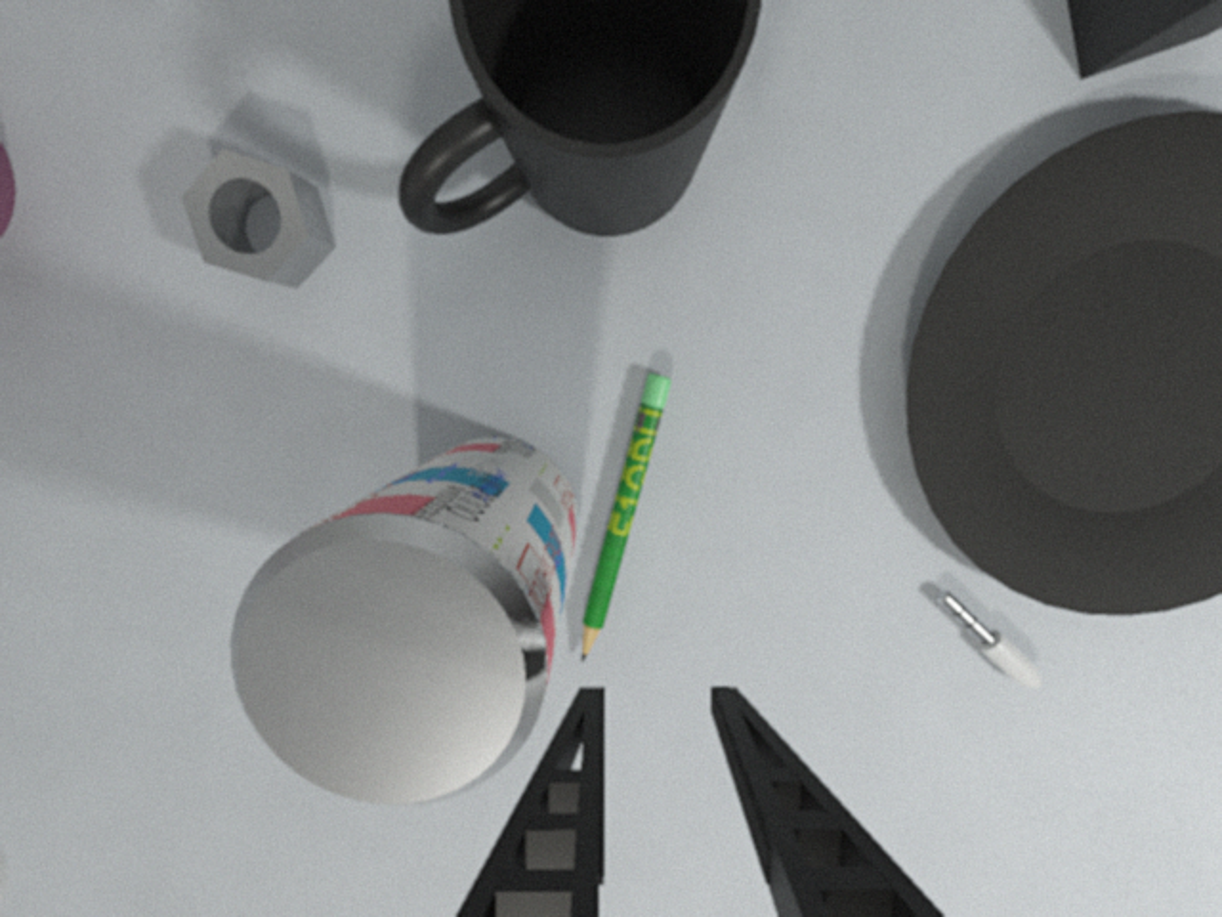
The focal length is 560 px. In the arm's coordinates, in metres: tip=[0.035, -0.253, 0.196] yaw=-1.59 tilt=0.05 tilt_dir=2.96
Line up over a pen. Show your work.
Pen: pixel (625, 507)
Spot straight below the gripper: (632, 519)
Offset right in the image ~ -0.003 m
Offset up in the image ~ 0.008 m
Image right, in the arm's axes = (cos(yaw), sin(yaw)) = (cos(-1.59), sin(-1.59)) = (-0.019, -1.000)
Image up, in the arm's axes = (-sin(yaw), cos(yaw)) = (1.000, -0.019)
Move = offset right * image right + offset up * image up = -0.003 * (-0.019, -1.000) + 0.008 * (1.000, -0.019) = (0.008, 0.003) m
Target = tip + move = (0.035, -0.253) + (0.008, 0.003) = (0.043, -0.250) m
Distance to move = sqrt(0.008**2 + 0.003**2) = 0.009 m
Lined up before moving (within 0.02 m)? 0.009 < 0.02, so yes
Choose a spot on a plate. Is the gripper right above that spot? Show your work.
Plate: pixel (1085, 375)
Spot straight below the gripper: (632, 519)
Offset right in the image ~ 0.177 m
Offset up in the image ~ 0.059 m
Image right, in the arm's axes = (cos(yaw), sin(yaw)) = (cos(-1.59), sin(-1.59)) = (-0.019, -1.000)
Image up, in the arm's axes = (-sin(yaw), cos(yaw)) = (1.000, -0.019)
Move = offset right * image right + offset up * image up = 0.177 * (-0.019, -1.000) + 0.059 * (1.000, -0.019) = (0.056, -0.178) m
Target = tip + move = (0.035, -0.253) + (0.056, -0.178) = (0.091, -0.431) m
Distance to move = sqrt(0.056**2 + (-0.178)**2) = 0.187 m
Lined up (within 0.02 m)? 0.187 >= 0.02, so no
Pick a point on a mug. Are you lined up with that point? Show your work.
Mug: pixel (587, 98)
Spot straight below the gripper: (632, 519)
Offset right in the image ~ -0.017 m
Offset up in the image ~ 0.159 m
Image right, in the arm's axes = (cos(yaw), sin(yaw)) = (cos(-1.59), sin(-1.59)) = (-0.019, -1.000)
Image up, in the arm's axes = (-sin(yaw), cos(yaw)) = (1.000, -0.019)
Move = offset right * image right + offset up * image up = -0.017 * (-0.019, -1.000) + 0.159 * (1.000, -0.019) = (0.159, 0.014) m
Target = tip + move = (0.035, -0.253) + (0.159, 0.014) = (0.194, -0.239) m
Distance to move = sqrt(0.159**2 + 0.014**2) = 0.160 m
Lined up (within 0.02 m)? 0.160 >= 0.02, so no
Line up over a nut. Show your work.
Nut: pixel (230, 211)
Spot straight below the gripper: (632, 519)
Offset right in the image ~ -0.146 m
Offset up in the image ~ 0.118 m
Image right, in the arm's axes = (cos(yaw), sin(yaw)) = (cos(-1.59), sin(-1.59)) = (-0.019, -1.000)
Image up, in the arm's axes = (-sin(yaw), cos(yaw)) = (1.000, -0.019)
Move = offset right * image right + offset up * image up = -0.146 * (-0.019, -1.000) + 0.118 * (1.000, -0.019) = (0.121, 0.144) m
Target = tip + move = (0.035, -0.253) + (0.121, 0.144) = (0.156, -0.109) m
Distance to move = sqrt(0.121**2 + 0.144**2) = 0.188 m
Lined up before moving (within 0.02 m)? 0.188 >= 0.02, so no
